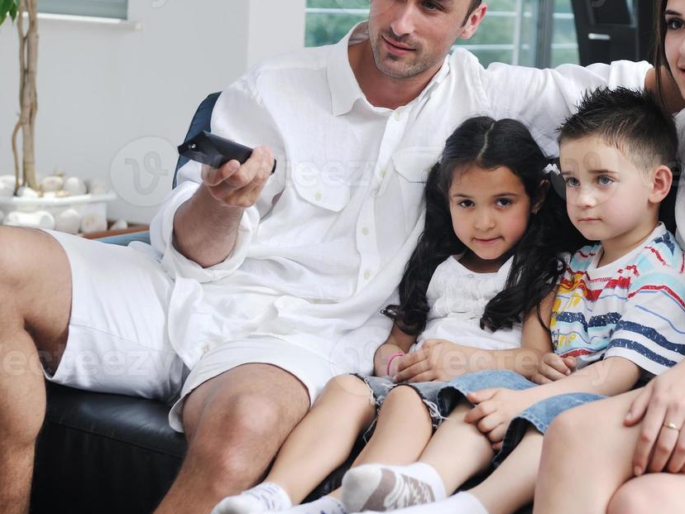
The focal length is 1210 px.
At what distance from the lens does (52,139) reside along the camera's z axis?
12.1ft

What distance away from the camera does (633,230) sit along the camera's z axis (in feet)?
5.42

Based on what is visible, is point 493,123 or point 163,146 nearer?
point 493,123

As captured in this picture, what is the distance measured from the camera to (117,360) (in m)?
1.72

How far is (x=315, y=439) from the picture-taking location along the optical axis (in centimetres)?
152

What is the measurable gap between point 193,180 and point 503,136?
0.48 metres

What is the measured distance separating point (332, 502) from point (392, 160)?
0.65 metres

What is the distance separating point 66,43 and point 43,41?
9 cm

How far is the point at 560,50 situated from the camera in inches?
217

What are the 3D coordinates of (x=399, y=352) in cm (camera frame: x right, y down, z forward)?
(8, 14, 175)

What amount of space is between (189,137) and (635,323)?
0.69 m

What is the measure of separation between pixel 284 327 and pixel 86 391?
0.29 m

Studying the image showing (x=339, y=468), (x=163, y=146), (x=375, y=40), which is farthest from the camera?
(x=163, y=146)

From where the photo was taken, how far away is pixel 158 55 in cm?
347

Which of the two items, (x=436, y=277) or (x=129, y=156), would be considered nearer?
(x=436, y=277)

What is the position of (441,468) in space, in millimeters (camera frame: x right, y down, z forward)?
(115, 245, 1421)

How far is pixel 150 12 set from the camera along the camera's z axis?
347 cm

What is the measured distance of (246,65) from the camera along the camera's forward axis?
3.29m

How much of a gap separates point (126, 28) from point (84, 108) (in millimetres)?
286

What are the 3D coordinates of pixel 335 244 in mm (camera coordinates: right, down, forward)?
(-10, -19, 1847)

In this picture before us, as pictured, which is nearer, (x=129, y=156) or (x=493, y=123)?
(x=493, y=123)

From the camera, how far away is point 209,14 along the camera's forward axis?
334 centimetres

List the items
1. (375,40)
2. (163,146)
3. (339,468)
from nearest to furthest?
(339,468) → (375,40) → (163,146)
